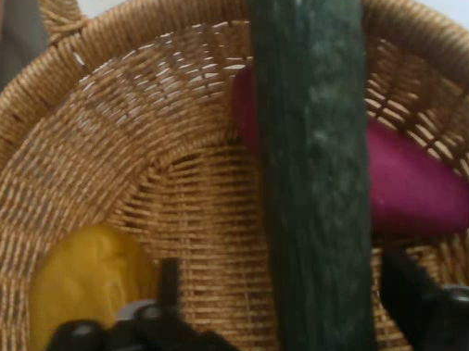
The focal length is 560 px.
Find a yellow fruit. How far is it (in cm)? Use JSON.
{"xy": [89, 280], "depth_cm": 22.8}
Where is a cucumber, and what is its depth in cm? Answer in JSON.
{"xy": [311, 145], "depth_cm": 17.9}
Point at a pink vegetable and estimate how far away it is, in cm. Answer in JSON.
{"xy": [414, 186], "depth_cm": 21.6}
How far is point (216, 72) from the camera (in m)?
0.267
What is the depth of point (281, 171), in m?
0.185
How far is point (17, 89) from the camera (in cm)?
24.8
